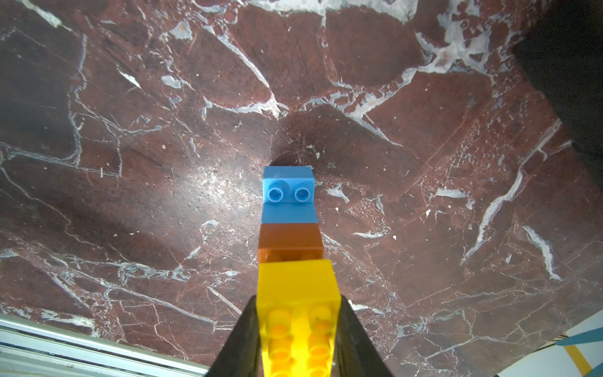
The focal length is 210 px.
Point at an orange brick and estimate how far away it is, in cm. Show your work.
Pixel: (287, 241)
Opposite edges: (259, 243), (321, 239)
Apparent size = √((321 − 259)² + (243 − 239)²) = 62 px
True size ≈ 3.1 cm
Depth = focal length × true size ÷ apparent size = 210 × 3.1 ÷ 62 = 10.5 cm
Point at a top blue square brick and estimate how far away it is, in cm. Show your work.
Pixel: (287, 182)
Opposite edges: (262, 184), (314, 185)
Apparent size = √((314 − 262)² + (185 − 184)²) = 52 px
True size ≈ 3.1 cm
Depth = focal length × true size ÷ apparent size = 210 × 3.1 ÷ 52 = 12.5 cm
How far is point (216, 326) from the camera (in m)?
0.267
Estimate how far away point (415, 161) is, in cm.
19.2
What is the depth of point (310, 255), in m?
0.101
